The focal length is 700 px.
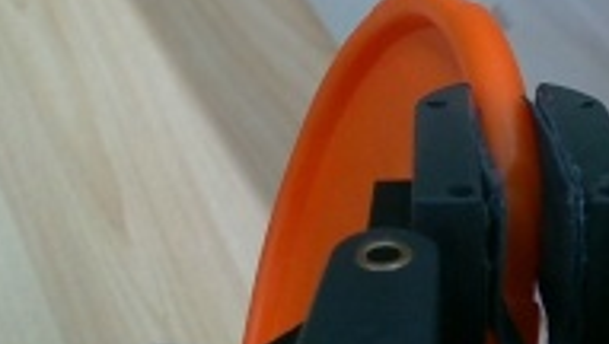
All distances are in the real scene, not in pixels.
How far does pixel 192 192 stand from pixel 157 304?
0.183 ft

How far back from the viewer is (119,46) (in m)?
0.399

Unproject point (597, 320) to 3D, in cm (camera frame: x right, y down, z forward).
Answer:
(3.3, 1.7, 7.6)

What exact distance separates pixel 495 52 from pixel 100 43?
314 mm

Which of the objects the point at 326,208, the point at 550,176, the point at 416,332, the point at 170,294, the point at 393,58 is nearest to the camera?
the point at 416,332

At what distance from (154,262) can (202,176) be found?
0.155 ft

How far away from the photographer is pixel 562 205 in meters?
0.080

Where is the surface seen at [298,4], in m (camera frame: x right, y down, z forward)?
(-0.003, -0.101, 0.418)

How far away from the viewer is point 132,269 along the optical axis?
1.149ft

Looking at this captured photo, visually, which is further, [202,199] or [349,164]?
[202,199]

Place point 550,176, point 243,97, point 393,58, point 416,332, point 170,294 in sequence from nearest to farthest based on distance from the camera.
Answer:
1. point 416,332
2. point 550,176
3. point 393,58
4. point 170,294
5. point 243,97

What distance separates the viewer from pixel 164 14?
0.409 meters

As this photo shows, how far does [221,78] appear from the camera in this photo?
39.4cm

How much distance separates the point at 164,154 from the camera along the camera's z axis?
0.375m

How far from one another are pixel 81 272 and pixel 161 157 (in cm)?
6.4

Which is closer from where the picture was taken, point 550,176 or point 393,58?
point 550,176

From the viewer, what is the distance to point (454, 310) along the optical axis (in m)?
0.080

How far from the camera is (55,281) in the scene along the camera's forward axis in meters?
0.346

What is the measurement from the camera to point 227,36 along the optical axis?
1.332 ft

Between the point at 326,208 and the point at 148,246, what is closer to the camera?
the point at 326,208

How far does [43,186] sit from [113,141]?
0.121 ft

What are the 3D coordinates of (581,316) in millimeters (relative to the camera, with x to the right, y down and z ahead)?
(31, 17, 77)
